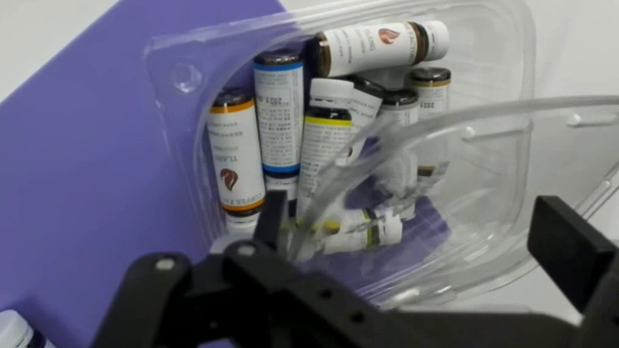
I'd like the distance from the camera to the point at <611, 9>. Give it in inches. Approximately 12.2 inches.
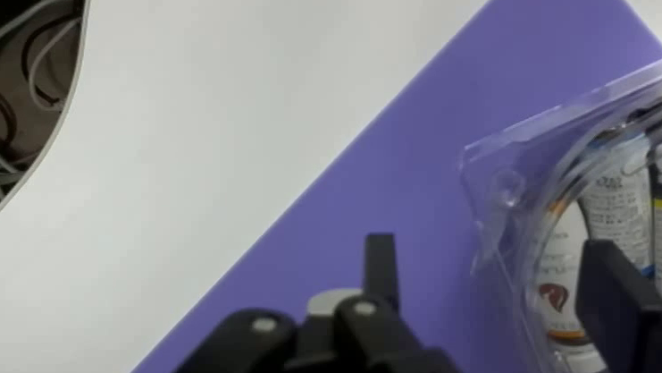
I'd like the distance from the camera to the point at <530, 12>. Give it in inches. Approximately 9.2 inches.
